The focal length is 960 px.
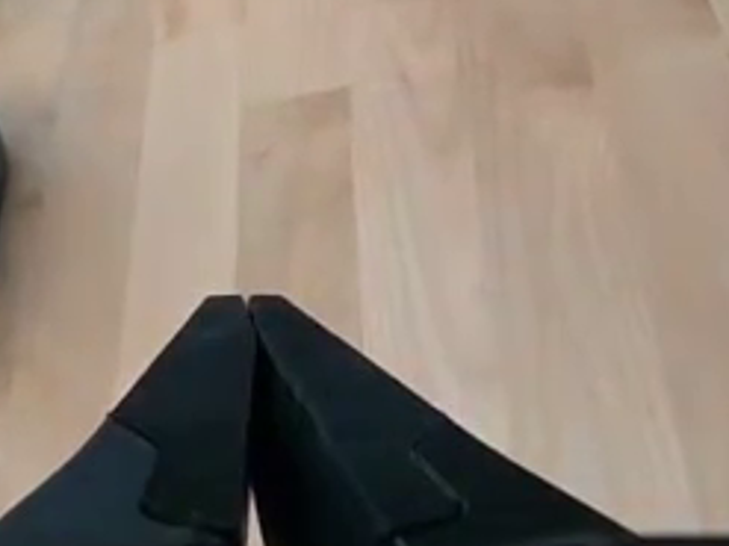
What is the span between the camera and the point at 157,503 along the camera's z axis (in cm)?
6.2

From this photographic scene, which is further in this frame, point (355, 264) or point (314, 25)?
point (314, 25)

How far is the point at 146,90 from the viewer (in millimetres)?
437

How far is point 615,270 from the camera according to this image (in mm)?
346

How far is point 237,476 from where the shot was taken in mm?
67

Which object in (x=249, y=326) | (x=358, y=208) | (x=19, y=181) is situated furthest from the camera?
(x=19, y=181)

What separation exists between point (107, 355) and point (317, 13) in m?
0.185

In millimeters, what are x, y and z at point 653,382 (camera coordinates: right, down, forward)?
(86, 33, 325)

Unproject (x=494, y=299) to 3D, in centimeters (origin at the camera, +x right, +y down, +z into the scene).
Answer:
(4.3, 0.8, 35.0)

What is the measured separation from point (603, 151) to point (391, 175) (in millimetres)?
76

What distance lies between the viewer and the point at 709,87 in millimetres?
375

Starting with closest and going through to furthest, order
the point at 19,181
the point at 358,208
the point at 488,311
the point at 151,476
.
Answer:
the point at 151,476
the point at 488,311
the point at 358,208
the point at 19,181

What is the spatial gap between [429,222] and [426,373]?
0.060 metres

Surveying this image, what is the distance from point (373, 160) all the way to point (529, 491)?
32.6cm

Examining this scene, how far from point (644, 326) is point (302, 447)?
10.65 inches

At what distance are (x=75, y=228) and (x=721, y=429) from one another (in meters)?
0.252

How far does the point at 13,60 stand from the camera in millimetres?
469

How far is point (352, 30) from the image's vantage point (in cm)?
42.7

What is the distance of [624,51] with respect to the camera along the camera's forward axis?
1.283 ft

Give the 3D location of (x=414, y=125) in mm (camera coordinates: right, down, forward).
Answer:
(19, -59, 393)

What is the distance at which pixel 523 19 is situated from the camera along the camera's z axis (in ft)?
1.342

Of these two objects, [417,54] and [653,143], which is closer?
[653,143]

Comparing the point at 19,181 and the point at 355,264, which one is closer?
the point at 355,264
